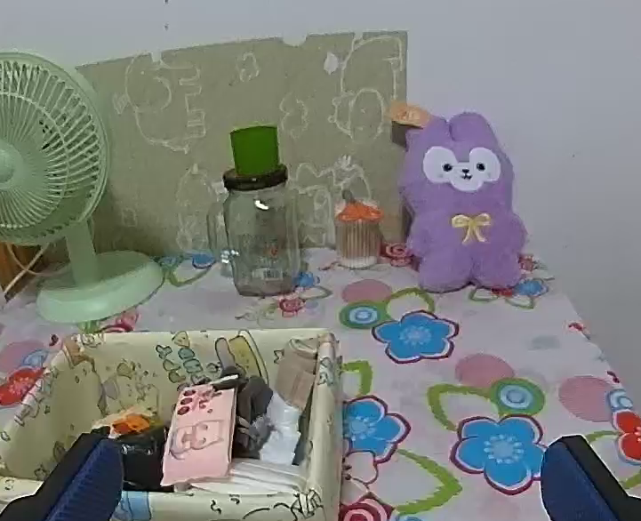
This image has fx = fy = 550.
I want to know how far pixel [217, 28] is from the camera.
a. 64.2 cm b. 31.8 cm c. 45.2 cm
a
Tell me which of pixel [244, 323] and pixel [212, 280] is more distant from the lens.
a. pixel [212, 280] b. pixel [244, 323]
a
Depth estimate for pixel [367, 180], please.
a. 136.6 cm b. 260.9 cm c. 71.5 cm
c
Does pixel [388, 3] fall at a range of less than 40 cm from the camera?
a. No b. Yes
a
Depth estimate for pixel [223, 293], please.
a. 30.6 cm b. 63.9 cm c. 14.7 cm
b
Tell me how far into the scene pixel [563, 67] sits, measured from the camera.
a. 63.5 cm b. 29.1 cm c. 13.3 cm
a
